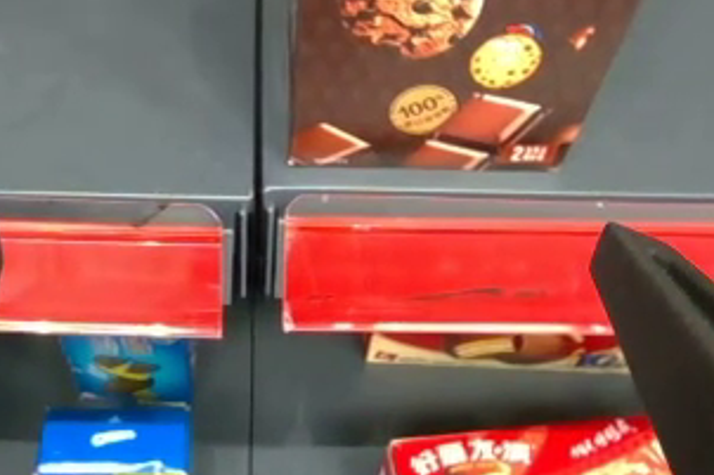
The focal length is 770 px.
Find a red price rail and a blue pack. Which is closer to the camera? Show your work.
Red price rail: at (400, 265), depth: about 25.1 cm
Blue pack: at (117, 454), depth: about 49.9 cm
Depths: 25.1 < 49.9
Answer: red price rail
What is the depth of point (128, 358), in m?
0.593
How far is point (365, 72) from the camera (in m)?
0.222
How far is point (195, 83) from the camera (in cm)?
28.2
